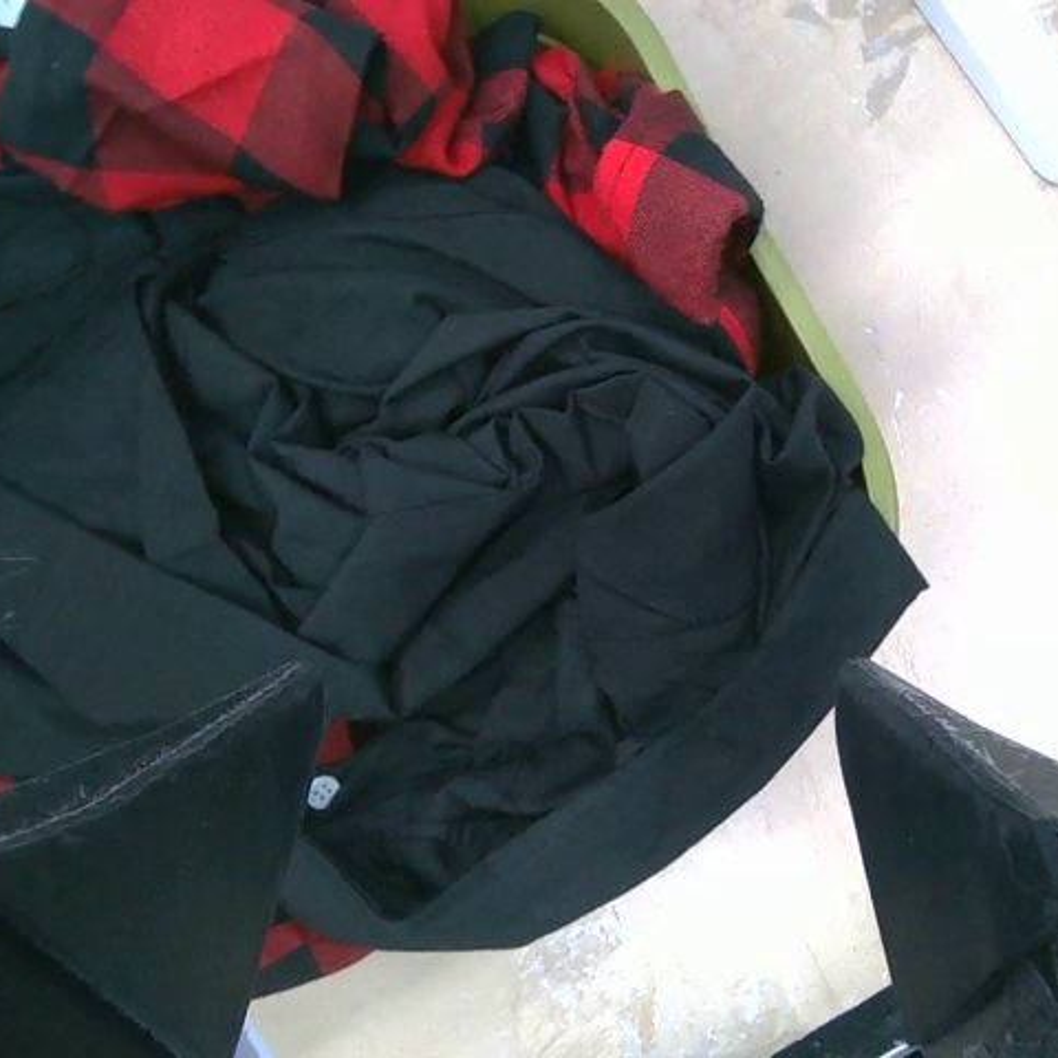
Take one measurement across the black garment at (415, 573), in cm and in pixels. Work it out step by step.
Actual span ≈ 22.5 cm
Opposite edges: (415, 175), (415, 946)
Span in the image = 946 − 175 = 771 px
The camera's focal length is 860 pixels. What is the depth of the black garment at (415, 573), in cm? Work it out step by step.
Distance from the camera = focal length × actual span ÷ span in the image = 860 × 22.5 ÷ 771 = 25.1 cm
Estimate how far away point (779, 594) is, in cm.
26.0
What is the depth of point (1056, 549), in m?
0.415
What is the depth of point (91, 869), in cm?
8.1
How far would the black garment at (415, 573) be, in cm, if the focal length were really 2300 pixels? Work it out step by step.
Distance from the camera = focal length × actual span ÷ span in the image = 2300 × 22.5 ÷ 771 = 67.1 cm
